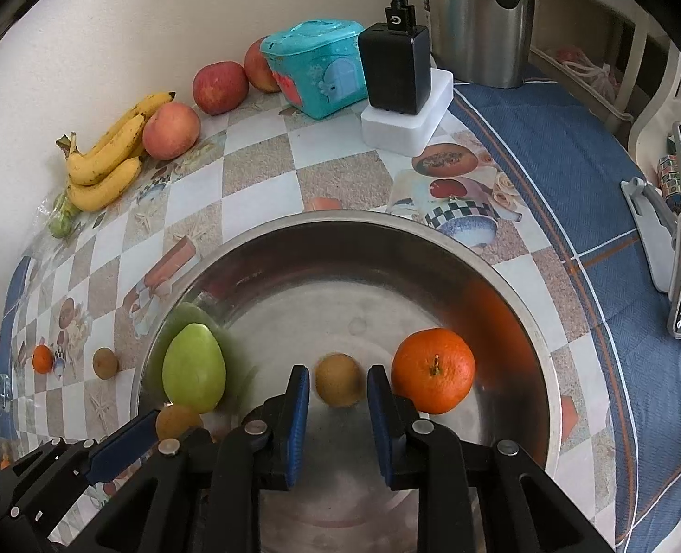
**Question:** Check whether the distance from the camera to point (x=364, y=296) exceeds 8.2 cm. (Y/N)
**Answer:** Y.

**Question:** Of the two, point (x=189, y=187) and point (x=423, y=446), which one is farther back?
**Answer:** Point (x=189, y=187).

**Question:** How far is point (x=246, y=408) from me, looking through this camera, in centimeters?
**Answer:** Approximately 15.1 cm.

**Question:** In this picture, how far from the camera is point (x=529, y=268), in centimeters?
**Answer:** Approximately 15.0 cm.

**Question:** Find the depth of point (x=308, y=469). Give it in centimeters.
**Answer:** Approximately 13.0 cm.

**Question:** Straight-line distance, point (x=423, y=446) to point (x=364, y=296), in centimeters?
**Answer:** Approximately 10.2 cm.

**Question:** How far into the scene is point (x=331, y=235), counting from the camera, in centimeters?
**Answer:** Approximately 15.6 cm.

**Question:** What distance is there between point (x=246, y=408) and point (x=189, y=187), in centimeters?
**Answer:** Approximately 21.3 cm.

